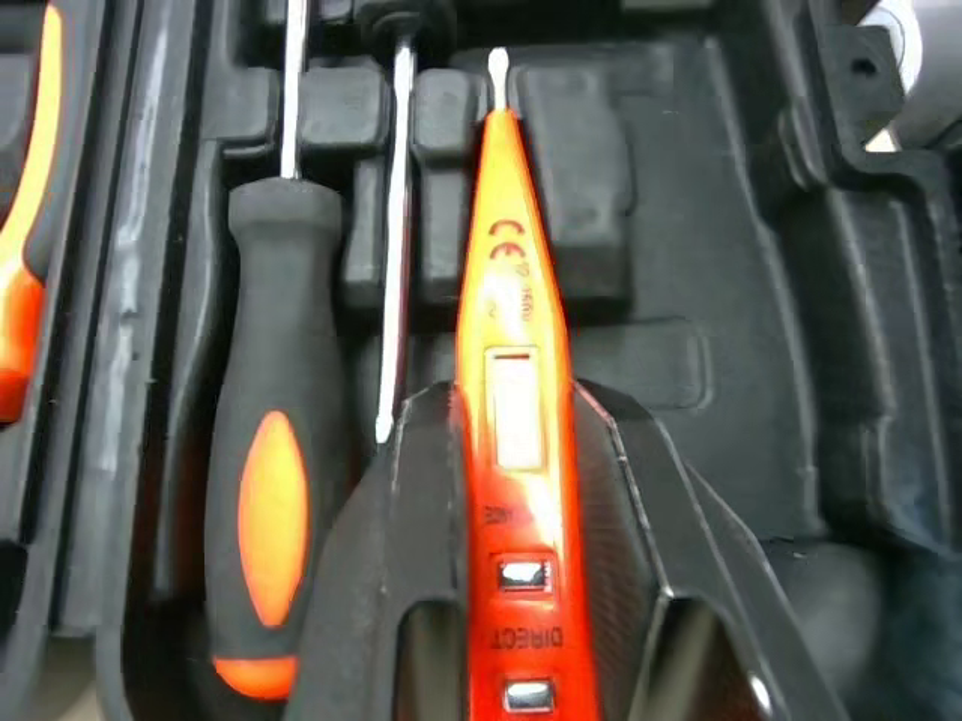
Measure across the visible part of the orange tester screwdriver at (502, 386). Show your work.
Real size ≈ 1.8 cm
Opposite edges: (459, 388), (572, 383)
Size in the image = √((572 - 459)² + (388 - 383)²) = 113 px
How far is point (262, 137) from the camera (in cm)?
11.7
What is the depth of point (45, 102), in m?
0.12
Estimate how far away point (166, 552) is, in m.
0.10
